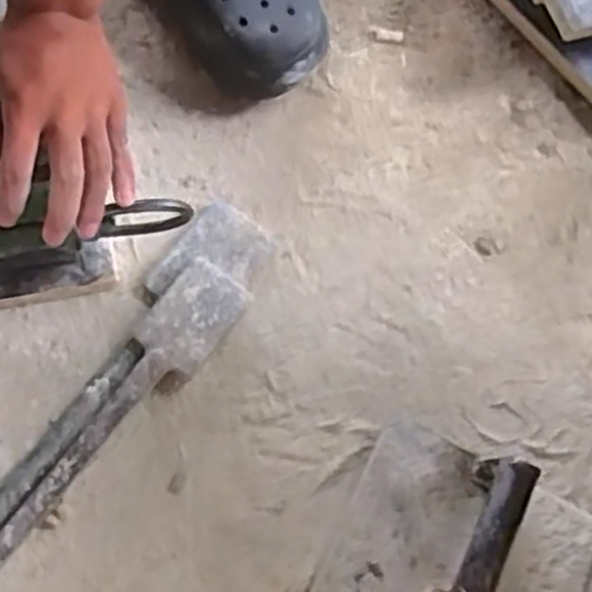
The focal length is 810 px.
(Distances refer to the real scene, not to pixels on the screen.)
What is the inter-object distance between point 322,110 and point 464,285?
0.188 meters

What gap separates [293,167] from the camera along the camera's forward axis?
66.9cm

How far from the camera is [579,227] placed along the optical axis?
68.7 centimetres

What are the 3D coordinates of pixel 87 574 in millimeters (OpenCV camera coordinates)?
(-144, 190, 556)

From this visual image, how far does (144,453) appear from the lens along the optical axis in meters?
0.586

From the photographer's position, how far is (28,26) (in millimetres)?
488

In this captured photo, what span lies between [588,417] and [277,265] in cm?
26.0

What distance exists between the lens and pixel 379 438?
612mm

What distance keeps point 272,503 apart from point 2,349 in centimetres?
22.8

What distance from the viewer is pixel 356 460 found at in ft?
1.992

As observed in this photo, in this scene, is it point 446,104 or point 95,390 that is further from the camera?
point 446,104

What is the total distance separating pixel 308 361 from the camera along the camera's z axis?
2.051 ft

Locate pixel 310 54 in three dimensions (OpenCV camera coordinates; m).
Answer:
(0.011, -0.194, 0.649)

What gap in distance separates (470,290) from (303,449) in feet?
0.598

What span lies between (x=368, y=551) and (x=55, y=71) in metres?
0.384

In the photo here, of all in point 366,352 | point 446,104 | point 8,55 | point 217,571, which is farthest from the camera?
point 446,104

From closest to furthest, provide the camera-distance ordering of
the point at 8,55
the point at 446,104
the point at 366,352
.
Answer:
1. the point at 8,55
2. the point at 366,352
3. the point at 446,104

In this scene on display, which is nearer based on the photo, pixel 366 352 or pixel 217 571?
pixel 217 571

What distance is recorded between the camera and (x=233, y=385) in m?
0.611

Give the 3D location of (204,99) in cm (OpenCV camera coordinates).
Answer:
(-7.8, -16.7, 67.9)

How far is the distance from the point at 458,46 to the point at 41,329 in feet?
1.422

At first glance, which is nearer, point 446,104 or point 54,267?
point 54,267

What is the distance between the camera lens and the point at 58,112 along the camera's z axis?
0.485 m
